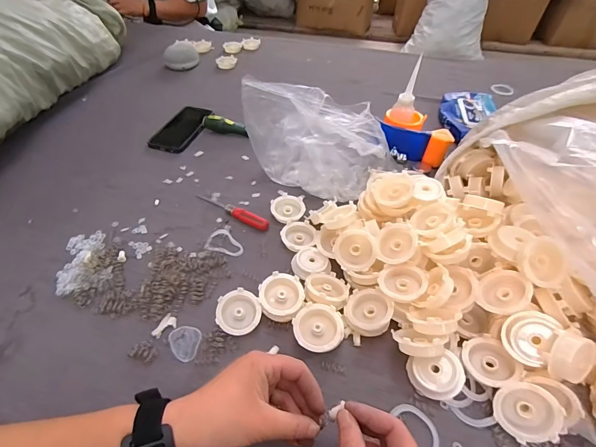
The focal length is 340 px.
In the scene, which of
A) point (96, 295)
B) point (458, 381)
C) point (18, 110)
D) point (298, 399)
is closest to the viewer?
point (298, 399)

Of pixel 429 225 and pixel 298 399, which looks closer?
pixel 298 399

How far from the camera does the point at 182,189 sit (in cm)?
59.5

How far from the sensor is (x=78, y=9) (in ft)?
2.599

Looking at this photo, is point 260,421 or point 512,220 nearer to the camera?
point 260,421

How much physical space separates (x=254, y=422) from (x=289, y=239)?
0.961 ft

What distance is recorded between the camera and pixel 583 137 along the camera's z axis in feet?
1.359

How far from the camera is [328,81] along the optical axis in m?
0.990

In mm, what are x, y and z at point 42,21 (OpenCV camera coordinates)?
(-528, -418, 662)

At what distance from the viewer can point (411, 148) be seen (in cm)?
68.5

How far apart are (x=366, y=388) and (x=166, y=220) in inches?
14.79

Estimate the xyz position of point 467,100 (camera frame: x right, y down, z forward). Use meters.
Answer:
(0.375, -0.276, 0.815)

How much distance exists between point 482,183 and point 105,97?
828 millimetres

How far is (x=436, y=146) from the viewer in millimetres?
661

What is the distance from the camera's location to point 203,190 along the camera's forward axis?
0.594 m

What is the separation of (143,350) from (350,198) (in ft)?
1.259

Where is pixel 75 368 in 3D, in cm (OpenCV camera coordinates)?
(-25.1, 16.3, 36.5)

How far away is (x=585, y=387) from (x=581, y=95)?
13.69 inches

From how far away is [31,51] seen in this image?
0.628m

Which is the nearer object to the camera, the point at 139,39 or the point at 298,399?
the point at 298,399

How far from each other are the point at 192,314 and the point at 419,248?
11.69 inches

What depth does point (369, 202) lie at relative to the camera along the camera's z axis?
1.661 feet

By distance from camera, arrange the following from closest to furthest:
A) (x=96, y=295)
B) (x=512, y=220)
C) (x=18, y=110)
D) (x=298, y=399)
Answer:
(x=298, y=399) → (x=96, y=295) → (x=512, y=220) → (x=18, y=110)
